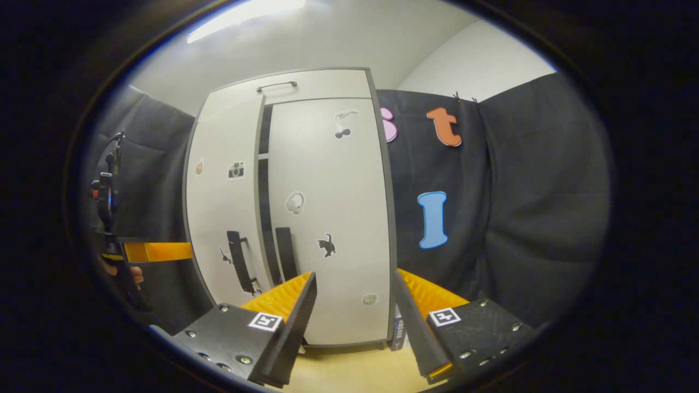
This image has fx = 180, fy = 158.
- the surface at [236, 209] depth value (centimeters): 28.6
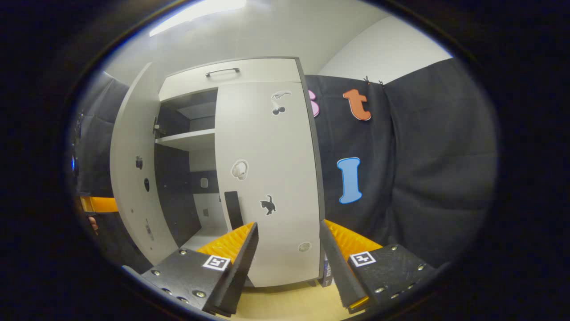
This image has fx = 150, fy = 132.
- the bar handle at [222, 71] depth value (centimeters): 34.7
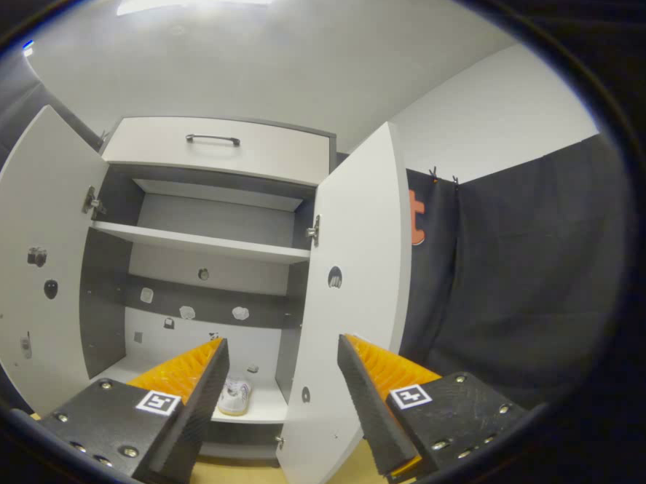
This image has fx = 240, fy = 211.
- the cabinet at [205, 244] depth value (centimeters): 40.4
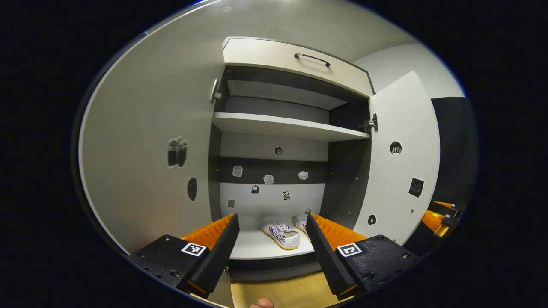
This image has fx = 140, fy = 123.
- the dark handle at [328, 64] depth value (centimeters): 30.2
